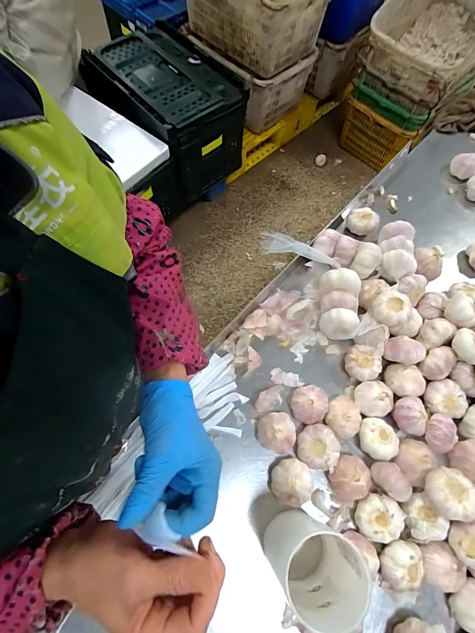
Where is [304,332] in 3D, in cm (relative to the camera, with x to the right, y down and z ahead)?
(11.6, 2.7, 57.6)

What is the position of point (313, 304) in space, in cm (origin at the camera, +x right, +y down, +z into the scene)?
(13.6, -2.1, 59.9)

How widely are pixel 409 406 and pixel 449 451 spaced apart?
3.68 inches

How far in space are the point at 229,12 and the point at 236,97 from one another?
0.410m

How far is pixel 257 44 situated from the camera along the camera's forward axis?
136.9 centimetres

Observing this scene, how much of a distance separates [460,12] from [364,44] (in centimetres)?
48.9

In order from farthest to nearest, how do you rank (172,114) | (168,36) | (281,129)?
(281,129) > (168,36) > (172,114)

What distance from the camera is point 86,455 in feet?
0.824

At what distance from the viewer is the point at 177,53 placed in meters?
1.380

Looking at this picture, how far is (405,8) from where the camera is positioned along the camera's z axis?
4.866 feet

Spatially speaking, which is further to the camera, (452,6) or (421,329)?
(452,6)

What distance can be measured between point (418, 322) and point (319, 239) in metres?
0.218

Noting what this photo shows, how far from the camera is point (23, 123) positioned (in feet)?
0.599

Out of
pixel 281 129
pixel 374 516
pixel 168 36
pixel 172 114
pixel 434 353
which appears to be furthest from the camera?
pixel 281 129

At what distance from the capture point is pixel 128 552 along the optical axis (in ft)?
0.844

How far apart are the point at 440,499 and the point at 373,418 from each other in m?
0.122

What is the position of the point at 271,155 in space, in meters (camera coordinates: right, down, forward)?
(0.191, -0.916, 1.899)

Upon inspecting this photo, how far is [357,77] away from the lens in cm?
161.2

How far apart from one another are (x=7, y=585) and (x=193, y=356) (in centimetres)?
23.3

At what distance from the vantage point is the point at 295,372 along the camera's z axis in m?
0.550

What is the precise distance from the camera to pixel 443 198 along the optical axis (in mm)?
729

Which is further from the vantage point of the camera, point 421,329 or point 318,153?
point 318,153

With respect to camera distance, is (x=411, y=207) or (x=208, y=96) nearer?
(x=411, y=207)
